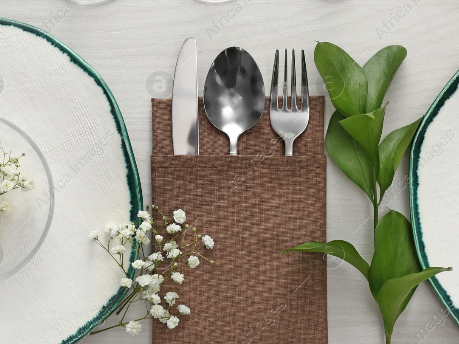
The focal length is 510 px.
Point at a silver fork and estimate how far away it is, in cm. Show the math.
Position in the image: (292, 114)
Endpoints: (288, 155), (294, 49)
Apparent size = √((294 − 288)² + (155 − 49)²) = 106 px
Actual size ≈ 7.3 cm
Depth = focal length × actual size / apparent size = 510 × 7.3 / 106 = 35.1 cm
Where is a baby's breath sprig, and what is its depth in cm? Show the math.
Position in the image: (152, 264)
Endpoints: (139, 334), (162, 212)
Apparent size = √((162 − 139)² + (334 − 212)²) = 124 px
Actual size ≈ 8.4 cm
Depth = focal length × actual size / apparent size = 510 × 8.4 / 124 = 34.5 cm
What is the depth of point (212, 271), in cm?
35.3
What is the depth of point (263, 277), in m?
0.352
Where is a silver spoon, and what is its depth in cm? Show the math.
Position in the image: (233, 94)
Endpoints: (233, 155), (235, 47)
Apparent size = √((235 − 233)² + (155 − 47)²) = 108 px
Actual size ≈ 7.4 cm
Depth = focal length × actual size / apparent size = 510 × 7.4 / 108 = 34.9 cm
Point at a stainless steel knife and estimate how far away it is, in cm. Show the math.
Position in the image: (186, 101)
Endpoints: (184, 153), (187, 38)
Apparent size = √((187 − 184)² + (153 − 38)²) = 115 px
Actual size ≈ 7.9 cm
Depth = focal length × actual size / apparent size = 510 × 7.9 / 115 = 35.0 cm
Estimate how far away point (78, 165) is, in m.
0.351
